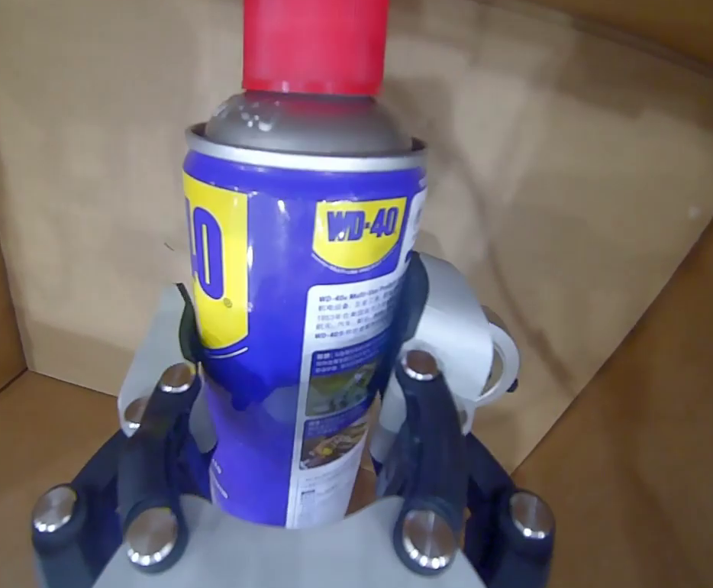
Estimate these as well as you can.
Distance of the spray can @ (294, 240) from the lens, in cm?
7.0 centimetres.

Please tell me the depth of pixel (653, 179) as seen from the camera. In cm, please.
Its depth is about 12.7 centimetres.

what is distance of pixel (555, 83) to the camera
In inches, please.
Close to 4.5 inches.

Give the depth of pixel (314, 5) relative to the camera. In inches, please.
I'd estimate 2.5 inches.

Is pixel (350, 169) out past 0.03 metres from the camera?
Yes

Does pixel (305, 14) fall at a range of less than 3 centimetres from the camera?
No

